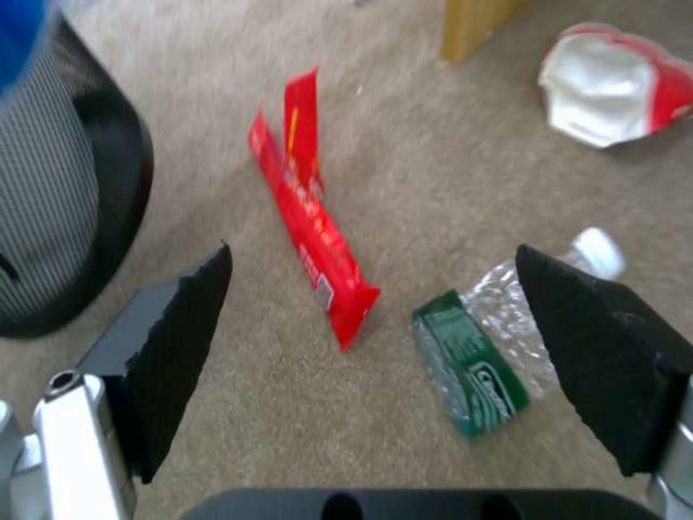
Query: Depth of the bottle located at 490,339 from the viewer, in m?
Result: 0.267
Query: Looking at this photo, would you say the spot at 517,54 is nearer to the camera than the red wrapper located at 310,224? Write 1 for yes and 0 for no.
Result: 0
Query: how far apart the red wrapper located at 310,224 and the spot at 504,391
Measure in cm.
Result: 18.4
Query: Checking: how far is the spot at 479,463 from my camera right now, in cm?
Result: 24.4
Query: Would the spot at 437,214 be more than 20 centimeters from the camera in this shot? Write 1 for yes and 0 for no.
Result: 1
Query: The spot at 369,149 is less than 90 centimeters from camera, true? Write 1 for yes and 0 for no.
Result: 1
